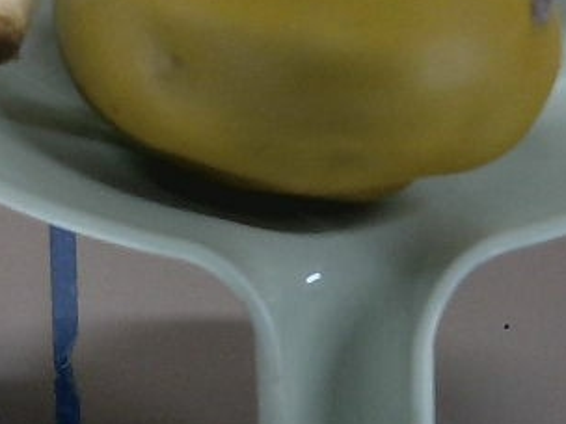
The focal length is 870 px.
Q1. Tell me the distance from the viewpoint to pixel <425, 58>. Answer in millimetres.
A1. 142 millimetres

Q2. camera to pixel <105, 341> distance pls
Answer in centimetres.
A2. 34.2 centimetres

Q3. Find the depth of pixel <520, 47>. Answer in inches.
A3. 5.8 inches

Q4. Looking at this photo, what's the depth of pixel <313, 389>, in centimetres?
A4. 14.3 centimetres

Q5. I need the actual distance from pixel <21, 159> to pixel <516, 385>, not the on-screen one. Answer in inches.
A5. 9.9 inches

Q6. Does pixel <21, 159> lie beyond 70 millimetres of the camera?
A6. yes

